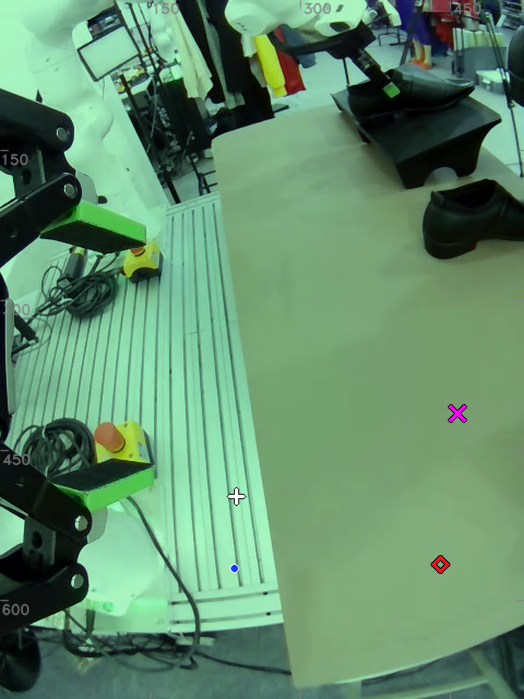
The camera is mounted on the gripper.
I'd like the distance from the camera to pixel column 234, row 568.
about 487 millimeters

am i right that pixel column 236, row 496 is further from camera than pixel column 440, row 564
yes

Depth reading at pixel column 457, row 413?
about 395 millimeters

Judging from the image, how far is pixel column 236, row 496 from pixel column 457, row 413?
about 329 millimeters

